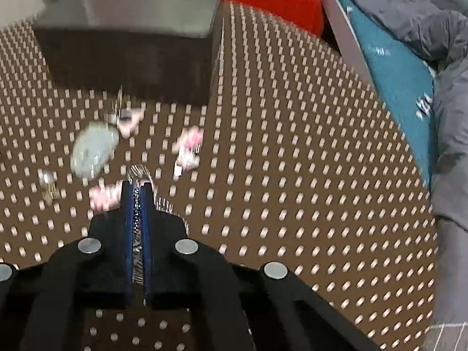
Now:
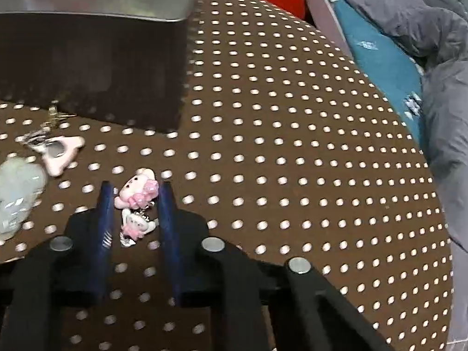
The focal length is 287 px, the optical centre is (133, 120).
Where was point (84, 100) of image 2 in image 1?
[142, 88]
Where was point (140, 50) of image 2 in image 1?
[183, 52]
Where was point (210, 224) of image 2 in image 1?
[230, 165]
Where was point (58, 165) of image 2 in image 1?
[127, 130]
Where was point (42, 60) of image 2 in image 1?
[117, 60]
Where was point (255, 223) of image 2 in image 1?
[260, 165]
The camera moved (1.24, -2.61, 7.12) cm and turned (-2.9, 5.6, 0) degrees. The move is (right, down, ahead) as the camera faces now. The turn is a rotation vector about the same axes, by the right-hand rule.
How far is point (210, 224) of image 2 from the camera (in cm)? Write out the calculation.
Match in image 1: (230, 165)
Lens distortion: too large to triangulate
Depth by eye ≈ 12.0 cm
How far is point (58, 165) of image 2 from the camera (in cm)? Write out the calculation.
Match in image 1: (127, 130)
Lens distortion: small
With the camera's turn undone = (127, 130) rotated by (2.9, -5.6, 0) degrees = (99, 115)
Disparity in y = 115 - 165 = -50 px
Pixels from centre = 115 - 120 = -5 px
Depth = (focal length · move down - pixels from centre · move ahead) / disparity = (287 · (-2.61) - (-5) · 7.12) / (-50) = (-749.07 - (-35.6)) / (-50) = -713.47 / (-50) = 14.3 cm
